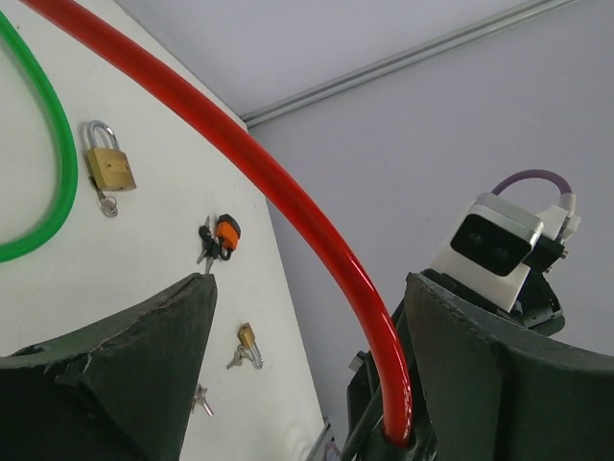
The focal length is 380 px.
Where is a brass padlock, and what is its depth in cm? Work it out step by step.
Pixel: (109, 167)
Endpoints: (88, 163), (122, 151)
Size in pixels = √((122 − 88)² + (163 − 151)²) = 36 px
Physical size ≈ 3.7 cm
Depth = focal length × physical size / size in pixels = 380 × 3.7 / 36 = 39.1 cm
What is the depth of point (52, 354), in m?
0.066
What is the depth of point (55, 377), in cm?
5.8
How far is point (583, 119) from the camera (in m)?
0.758
